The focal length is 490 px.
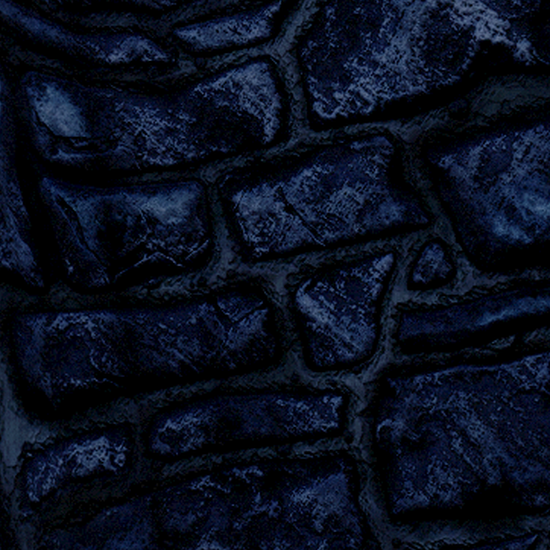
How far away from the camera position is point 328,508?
5.58 ft

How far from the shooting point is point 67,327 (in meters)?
1.62

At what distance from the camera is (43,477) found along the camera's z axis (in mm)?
1368

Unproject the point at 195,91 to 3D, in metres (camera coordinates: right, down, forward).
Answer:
(-0.31, -0.71, 2.01)

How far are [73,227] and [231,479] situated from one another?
1066 mm

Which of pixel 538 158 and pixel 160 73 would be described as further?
pixel 160 73

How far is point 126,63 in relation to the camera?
6.62 feet

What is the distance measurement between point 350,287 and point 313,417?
0.50 metres

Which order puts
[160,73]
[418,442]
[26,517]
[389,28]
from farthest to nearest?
[160,73], [389,28], [418,442], [26,517]

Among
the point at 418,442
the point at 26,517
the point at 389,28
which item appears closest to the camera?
the point at 26,517

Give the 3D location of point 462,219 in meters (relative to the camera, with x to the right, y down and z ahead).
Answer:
(0.68, -0.19, 1.75)

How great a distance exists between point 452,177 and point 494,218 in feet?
0.70

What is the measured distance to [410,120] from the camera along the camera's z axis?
1834mm

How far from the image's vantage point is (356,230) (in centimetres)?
182

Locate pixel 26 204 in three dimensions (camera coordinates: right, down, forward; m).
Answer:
(-0.78, -0.21, 1.62)

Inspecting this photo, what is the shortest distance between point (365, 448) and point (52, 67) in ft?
5.81

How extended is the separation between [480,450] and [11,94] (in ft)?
6.50

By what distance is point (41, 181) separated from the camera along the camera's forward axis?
169 centimetres

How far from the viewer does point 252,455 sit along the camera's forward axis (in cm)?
178

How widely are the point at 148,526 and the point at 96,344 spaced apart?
660 mm

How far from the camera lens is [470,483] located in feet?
5.32

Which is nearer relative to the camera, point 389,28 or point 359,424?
point 359,424

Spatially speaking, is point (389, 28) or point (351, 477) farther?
point (389, 28)
